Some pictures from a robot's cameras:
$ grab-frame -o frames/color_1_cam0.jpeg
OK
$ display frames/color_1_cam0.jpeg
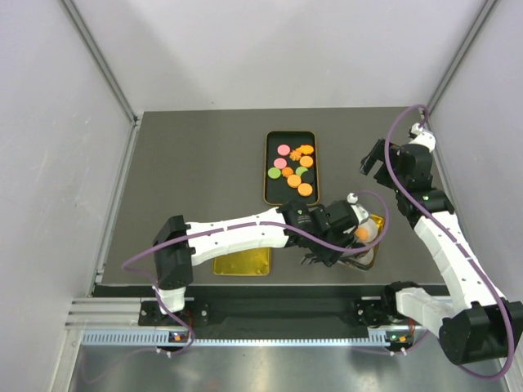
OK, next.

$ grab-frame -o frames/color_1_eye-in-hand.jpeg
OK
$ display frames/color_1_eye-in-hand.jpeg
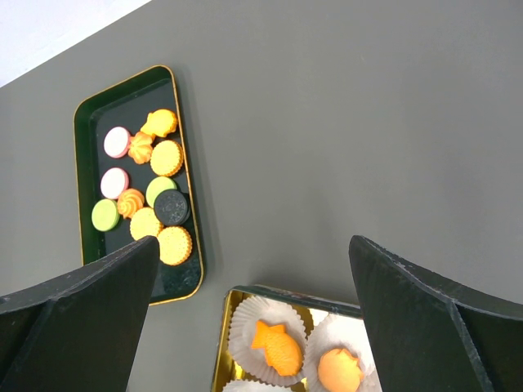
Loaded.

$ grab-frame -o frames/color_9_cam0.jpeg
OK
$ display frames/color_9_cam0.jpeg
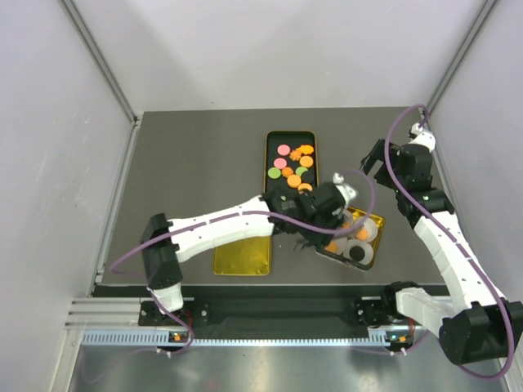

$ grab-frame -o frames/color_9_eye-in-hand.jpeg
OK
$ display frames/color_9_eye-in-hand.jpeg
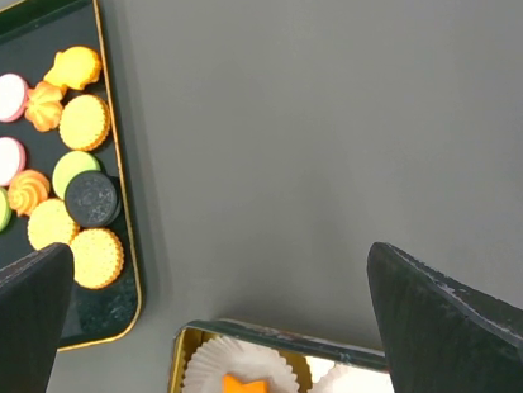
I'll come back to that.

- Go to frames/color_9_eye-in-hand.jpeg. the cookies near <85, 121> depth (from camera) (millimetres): 405
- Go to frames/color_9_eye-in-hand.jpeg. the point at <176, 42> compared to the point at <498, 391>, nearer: point at <498, 391>
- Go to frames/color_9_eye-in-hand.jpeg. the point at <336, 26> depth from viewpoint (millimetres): 369
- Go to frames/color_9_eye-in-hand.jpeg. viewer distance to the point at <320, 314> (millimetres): 343
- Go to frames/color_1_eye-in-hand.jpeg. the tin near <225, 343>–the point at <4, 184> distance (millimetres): 495
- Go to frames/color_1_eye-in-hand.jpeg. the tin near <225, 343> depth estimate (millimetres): 327
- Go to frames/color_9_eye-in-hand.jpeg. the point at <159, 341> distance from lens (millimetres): 375
